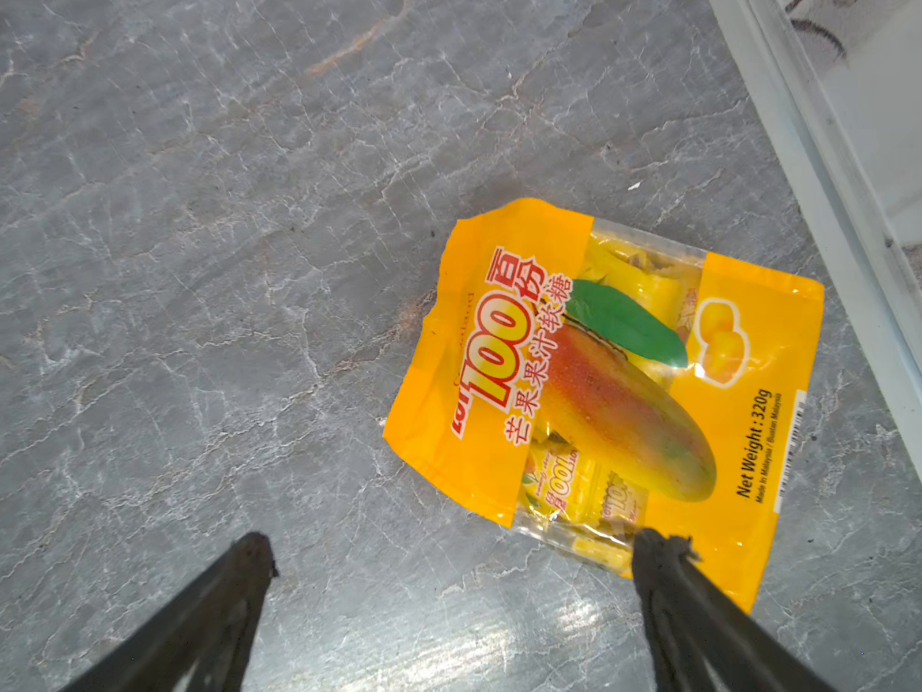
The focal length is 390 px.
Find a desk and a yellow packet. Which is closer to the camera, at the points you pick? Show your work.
Desk: at (120, 300), depth ≈ 23.5 cm
Yellow packet: at (598, 371), depth ≈ 17.0 cm
Comparison: 17.0 < 23.5
Closer to the camera: yellow packet
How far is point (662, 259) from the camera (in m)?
0.173
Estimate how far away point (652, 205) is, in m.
0.241
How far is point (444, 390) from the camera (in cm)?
19.3
